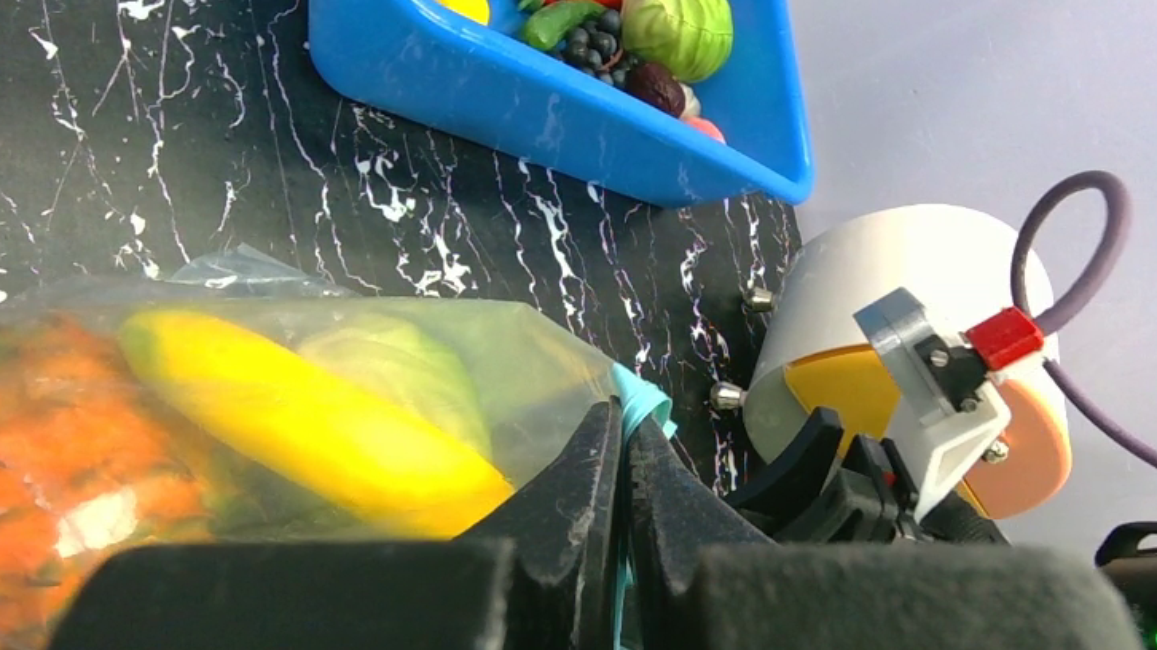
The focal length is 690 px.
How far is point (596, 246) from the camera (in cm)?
54.2
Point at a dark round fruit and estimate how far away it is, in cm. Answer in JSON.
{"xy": [609, 21], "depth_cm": 55.0}
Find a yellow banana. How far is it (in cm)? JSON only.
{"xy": [348, 443], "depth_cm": 22.4}
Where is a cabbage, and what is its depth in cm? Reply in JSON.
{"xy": [676, 8], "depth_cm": 54.2}
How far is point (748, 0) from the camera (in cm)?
60.6
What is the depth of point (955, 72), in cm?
73.1
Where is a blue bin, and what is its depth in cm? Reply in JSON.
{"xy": [440, 69], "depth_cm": 36.2}
